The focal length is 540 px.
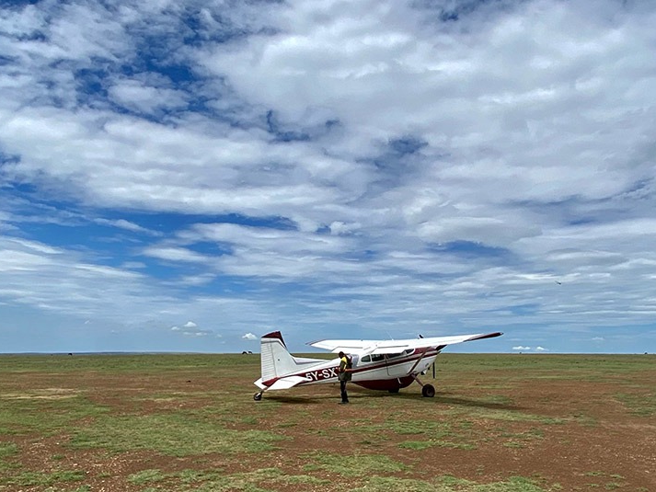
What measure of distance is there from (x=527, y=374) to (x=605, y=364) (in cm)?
2365

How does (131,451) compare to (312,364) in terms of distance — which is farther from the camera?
(312,364)

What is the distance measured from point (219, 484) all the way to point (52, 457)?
472 cm

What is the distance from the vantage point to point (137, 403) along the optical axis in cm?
2212

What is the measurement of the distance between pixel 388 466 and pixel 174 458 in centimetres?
477

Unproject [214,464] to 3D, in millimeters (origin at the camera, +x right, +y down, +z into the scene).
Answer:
(-2392, 4644, 11438)

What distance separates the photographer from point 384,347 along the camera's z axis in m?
24.8

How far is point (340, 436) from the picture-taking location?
14.7 metres

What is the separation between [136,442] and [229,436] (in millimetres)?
2359

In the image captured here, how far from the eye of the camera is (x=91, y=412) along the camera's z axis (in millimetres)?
19243

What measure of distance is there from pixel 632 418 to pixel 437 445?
29.0ft

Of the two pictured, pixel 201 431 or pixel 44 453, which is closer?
pixel 44 453

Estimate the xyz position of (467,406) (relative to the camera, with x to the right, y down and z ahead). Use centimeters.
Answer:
(547, 628, 2090)

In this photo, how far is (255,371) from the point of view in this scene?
4446 centimetres

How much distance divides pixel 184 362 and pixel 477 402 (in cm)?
5053

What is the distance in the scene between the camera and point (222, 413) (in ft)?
62.1

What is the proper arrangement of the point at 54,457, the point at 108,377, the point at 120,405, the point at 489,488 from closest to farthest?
the point at 489,488 → the point at 54,457 → the point at 120,405 → the point at 108,377

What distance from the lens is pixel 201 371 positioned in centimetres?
4582

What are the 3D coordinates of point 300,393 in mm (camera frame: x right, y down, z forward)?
(-1291, 6945, 25329)

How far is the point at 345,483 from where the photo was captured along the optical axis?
32.8ft

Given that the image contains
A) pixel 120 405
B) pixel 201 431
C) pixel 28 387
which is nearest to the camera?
pixel 201 431

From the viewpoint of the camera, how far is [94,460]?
11877 mm

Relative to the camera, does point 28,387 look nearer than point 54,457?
No
